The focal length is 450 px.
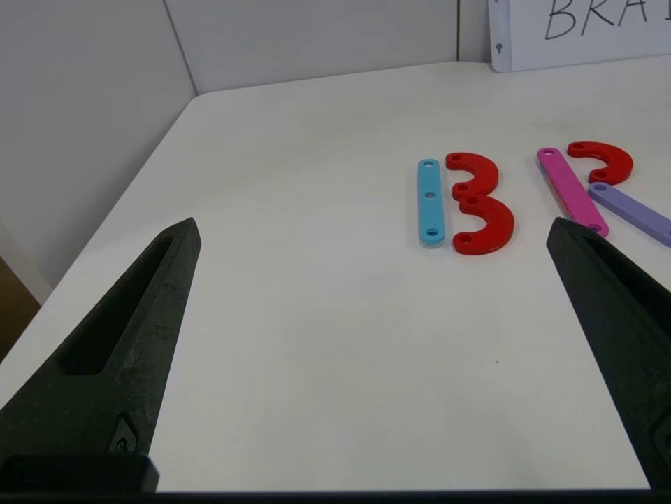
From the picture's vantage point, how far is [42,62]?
419 mm

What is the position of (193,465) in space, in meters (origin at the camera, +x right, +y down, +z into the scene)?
(-0.078, 0.119, 0.251)

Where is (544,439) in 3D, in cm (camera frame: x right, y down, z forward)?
(10.7, 9.6, 22.9)

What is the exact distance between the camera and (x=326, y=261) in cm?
35.8

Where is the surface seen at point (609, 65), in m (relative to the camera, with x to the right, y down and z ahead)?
(0.326, -0.221, 0.524)

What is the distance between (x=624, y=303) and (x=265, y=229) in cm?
33.6

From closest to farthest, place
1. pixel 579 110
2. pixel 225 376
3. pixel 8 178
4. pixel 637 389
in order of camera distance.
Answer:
pixel 637 389 < pixel 225 376 < pixel 8 178 < pixel 579 110

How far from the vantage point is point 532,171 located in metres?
0.397

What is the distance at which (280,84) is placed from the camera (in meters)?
0.664

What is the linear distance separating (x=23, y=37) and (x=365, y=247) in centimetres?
35.8

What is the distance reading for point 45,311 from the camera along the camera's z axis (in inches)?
14.57

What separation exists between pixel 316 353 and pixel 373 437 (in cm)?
6.8

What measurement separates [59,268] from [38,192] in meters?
0.073

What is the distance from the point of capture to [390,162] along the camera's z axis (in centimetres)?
44.7

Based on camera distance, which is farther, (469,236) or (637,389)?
(469,236)

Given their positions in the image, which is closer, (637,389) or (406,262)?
(637,389)

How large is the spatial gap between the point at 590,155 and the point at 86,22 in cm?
52.5

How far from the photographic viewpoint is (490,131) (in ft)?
1.511

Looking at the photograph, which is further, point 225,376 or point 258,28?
point 258,28

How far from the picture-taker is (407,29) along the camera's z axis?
24.24 inches

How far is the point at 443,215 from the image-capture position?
358mm

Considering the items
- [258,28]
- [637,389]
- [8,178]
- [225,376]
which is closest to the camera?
[637,389]

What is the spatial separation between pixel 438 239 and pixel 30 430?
302 mm
